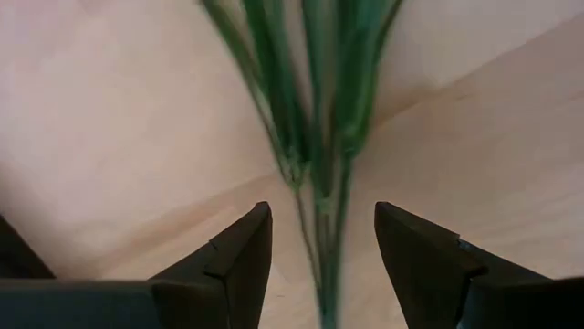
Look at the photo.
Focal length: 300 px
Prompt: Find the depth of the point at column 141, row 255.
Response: 15.5 centimetres.

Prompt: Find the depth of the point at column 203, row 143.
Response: 12.8 centimetres.

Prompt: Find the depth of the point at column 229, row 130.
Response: 12.4 centimetres.

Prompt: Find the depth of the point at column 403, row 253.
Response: 8.1 centimetres.

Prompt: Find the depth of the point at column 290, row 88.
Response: 11.4 centimetres.

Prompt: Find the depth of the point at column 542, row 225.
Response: 11.5 centimetres.

